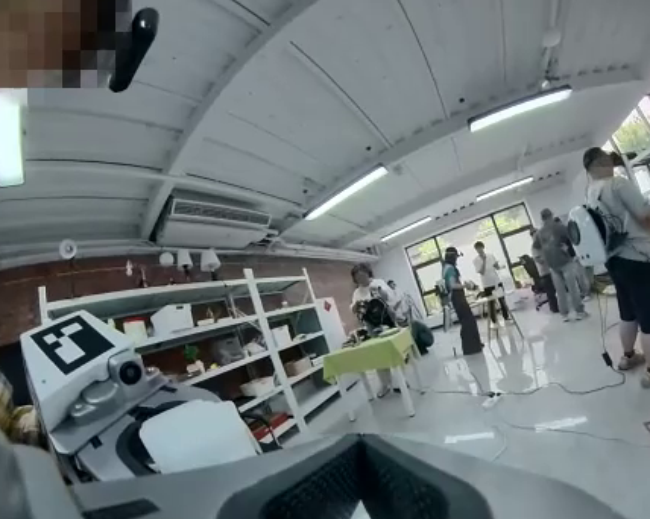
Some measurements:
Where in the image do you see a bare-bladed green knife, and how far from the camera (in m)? No bare-bladed green knife in view, so I can't say.
